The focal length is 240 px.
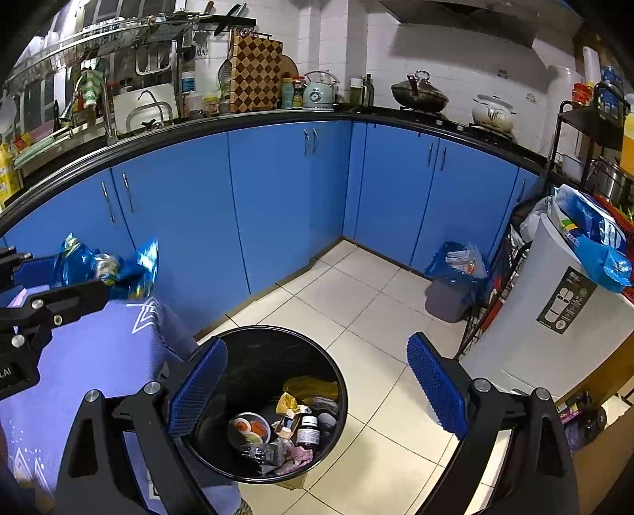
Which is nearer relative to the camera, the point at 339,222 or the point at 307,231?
the point at 307,231

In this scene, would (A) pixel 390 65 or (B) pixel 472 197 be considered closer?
(B) pixel 472 197

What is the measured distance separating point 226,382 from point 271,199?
702 millimetres

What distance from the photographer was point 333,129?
0.97 m

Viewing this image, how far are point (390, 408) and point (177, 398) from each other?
821 millimetres

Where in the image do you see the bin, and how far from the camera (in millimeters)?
[238, 357], 349 millimeters

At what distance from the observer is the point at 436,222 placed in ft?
3.43

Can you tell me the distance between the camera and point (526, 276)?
14.61 inches

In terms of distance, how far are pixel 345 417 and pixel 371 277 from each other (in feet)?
3.47

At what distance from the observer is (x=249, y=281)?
1.00 meters

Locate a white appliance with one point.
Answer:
(555, 317)

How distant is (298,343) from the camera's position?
1.075ft

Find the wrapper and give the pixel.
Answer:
(107, 265)

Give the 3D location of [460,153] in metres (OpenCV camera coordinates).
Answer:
(0.603, -0.484, 0.808)

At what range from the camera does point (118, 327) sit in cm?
22.9

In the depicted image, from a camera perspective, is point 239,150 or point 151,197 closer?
point 151,197

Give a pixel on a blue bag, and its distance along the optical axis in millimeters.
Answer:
(438, 264), 956 millimeters

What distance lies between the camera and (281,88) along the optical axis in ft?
3.69

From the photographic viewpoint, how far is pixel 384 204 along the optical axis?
3.920 ft

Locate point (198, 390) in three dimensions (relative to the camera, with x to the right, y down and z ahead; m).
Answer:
(-0.046, 0.047, 0.078)

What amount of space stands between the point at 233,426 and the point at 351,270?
103.1 centimetres
